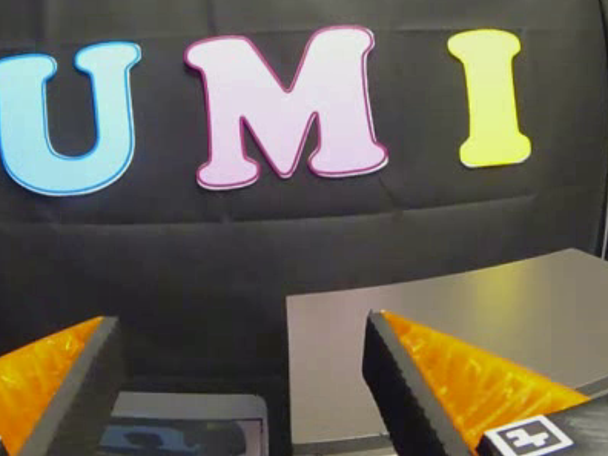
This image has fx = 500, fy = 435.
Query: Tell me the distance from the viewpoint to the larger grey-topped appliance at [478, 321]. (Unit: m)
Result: About 0.447 metres.
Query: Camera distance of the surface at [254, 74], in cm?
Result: About 85.6 centimetres.
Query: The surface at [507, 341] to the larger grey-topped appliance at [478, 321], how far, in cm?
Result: About 5.7 centimetres.
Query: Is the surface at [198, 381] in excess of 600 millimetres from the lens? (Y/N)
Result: Y.
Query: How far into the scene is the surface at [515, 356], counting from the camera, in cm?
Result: About 36.1 centimetres.
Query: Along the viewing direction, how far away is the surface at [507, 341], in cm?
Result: About 39.2 centimetres.
